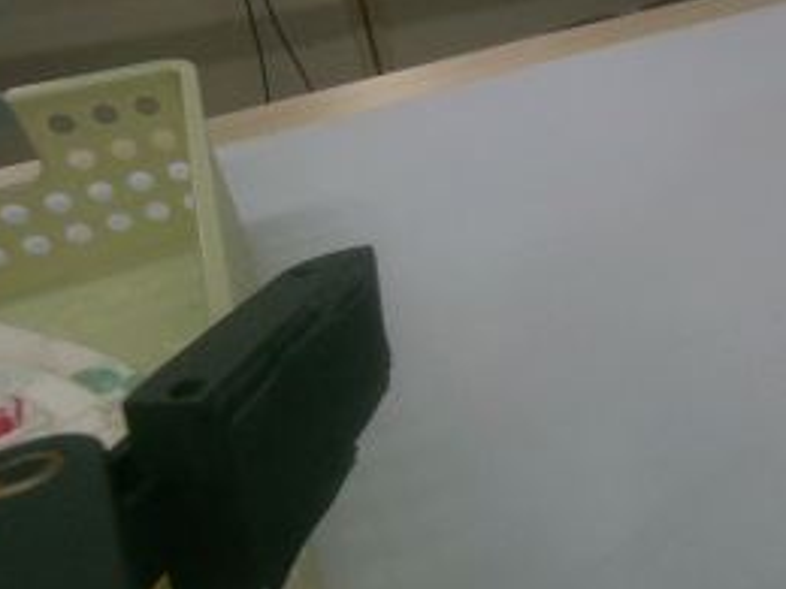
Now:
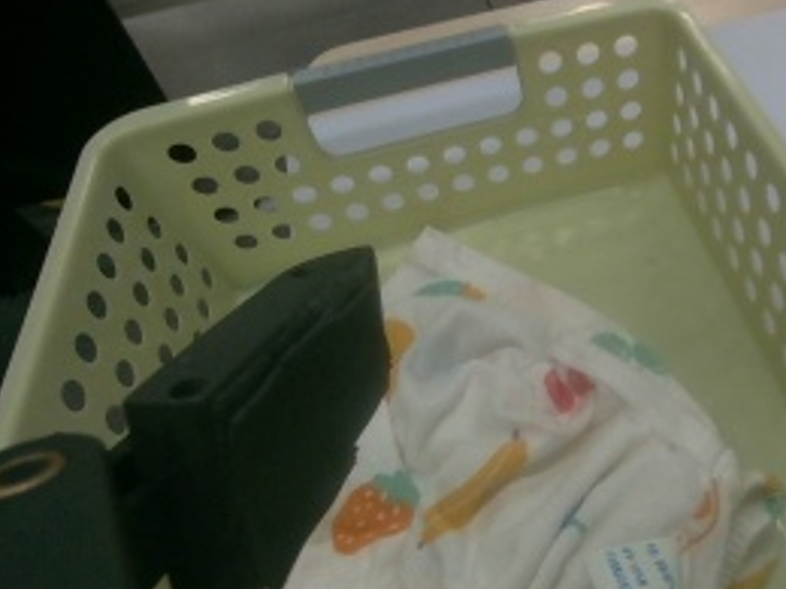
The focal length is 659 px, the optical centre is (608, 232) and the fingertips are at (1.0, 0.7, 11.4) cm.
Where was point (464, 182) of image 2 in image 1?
out of view
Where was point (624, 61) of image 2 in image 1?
[152, 122]
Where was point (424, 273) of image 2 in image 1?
out of view
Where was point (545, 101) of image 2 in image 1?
[70, 165]
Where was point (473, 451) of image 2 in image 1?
out of view
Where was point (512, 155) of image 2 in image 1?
[47, 224]
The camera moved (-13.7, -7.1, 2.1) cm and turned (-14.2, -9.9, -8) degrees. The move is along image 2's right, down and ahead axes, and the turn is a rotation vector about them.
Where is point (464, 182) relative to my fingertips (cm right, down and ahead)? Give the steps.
Match in image 1: out of view, so can't triangulate
Depth ≈ 27.3 cm
Right of the camera = (x - centre x) × depth / focal length = (464 - 608) × 27.3 / 659 = -6.0 cm
Down from the camera = (y - centre y) × depth / focal length = (182 - 232) × 27.3 / 659 = -2.1 cm
From the fingertips = (right, down, depth) - fingertips = (-6.0, -2.1, 27.3) - (1.0, 0.7, 11.4) = (-7.0, -2.8, 15.9) cm
Would closing now pinch that exact spot? no
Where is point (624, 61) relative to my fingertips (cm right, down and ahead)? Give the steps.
Match in image 1: (152, 122)
Lens distortion: small
With the camera's turn undone = (152, 122) rotated by (14.2, 9.9, 8) degrees = (304, -92)
Parallax in x = 304 - 624 = -320 px
Pixels from centre = 304 - 608 = -304 px
Depth = (focal length × move right - pixels from centre × move ahead) / parallax = (659 × (-13.7) - (-304) × 2.1) / (-320) = (-9028.3 - (-638.4)) / (-320) = -8389.9 / (-320) = 26.2 cm
Right of the camera = (x - centre x) × depth / focal length = (624 - 608) × 26.2 / 659 = 0.6 cm
Down from the camera = (y - centre y) × depth / focal length = (61 - 232) × 26.2 / 659 = -6.8 cm
From the fingertips = (right, down, depth) - fingertips = (0.6, -6.8, 26.2) - (1.0, 0.7, 11.4) = (-0.4, -7.5, 14.8) cm
Would closing now pinch that exact spot? no
